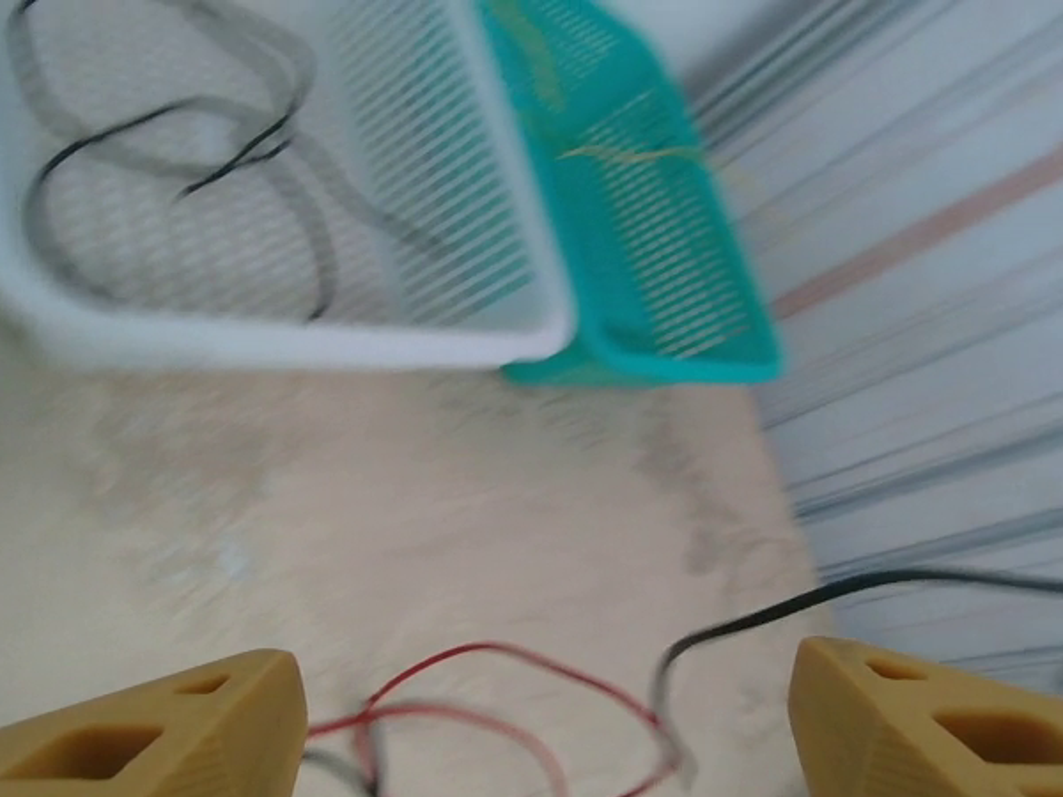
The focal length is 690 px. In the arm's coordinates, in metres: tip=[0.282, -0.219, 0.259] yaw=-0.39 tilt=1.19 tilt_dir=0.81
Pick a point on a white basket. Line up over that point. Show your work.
White basket: at (206, 275)
Spot straight below the gripper: (70, 792)
Gap right in the picture ≈ -0.022 m (measured in the arm's xy plane; from this camera angle, the point appears right of the landing spot)
Gap up in the picture ≈ 0.228 m
Picture right, in the arm's axes = (cos(yaw), sin(yaw)) = (cos(-0.39), sin(-0.39)) = (0.925, -0.380)
Picture up, in the arm's axes = (-sin(yaw), cos(yaw)) = (0.380, 0.925)
Move = gap right * picture right + gap up * picture up = -0.022 * (0.925, -0.380) + 0.228 * (0.380, 0.925) = (0.066, 0.219) m
New position = tip + move = (0.282, -0.219) + (0.066, 0.219) = (0.348, 0.000) m
Distance to move = sqrt(0.066^2 + 0.219^2) = 0.229 m
Lined up before moving (within 0.02 m)? 0.229 >= 0.02, so no
